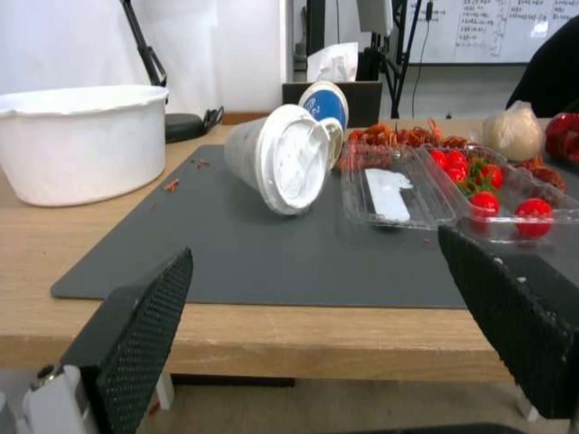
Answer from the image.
**Question:** More than 0.2 meters between the camera and the blue-and-white paper cup at (326, 106)? Write 1 for yes and 0 for no.
**Answer:** 1

**Question:** Work out how far the large white bowl at (75, 140) is from the camera's viewpoint. (in m)
**Answer:** 0.340

**Question:** What distance is pixel (163, 55) from the camera at? (in m)
**Answer:** 0.771

